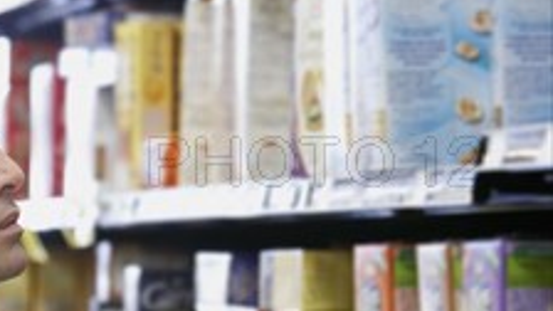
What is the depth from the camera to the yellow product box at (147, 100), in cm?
396.5
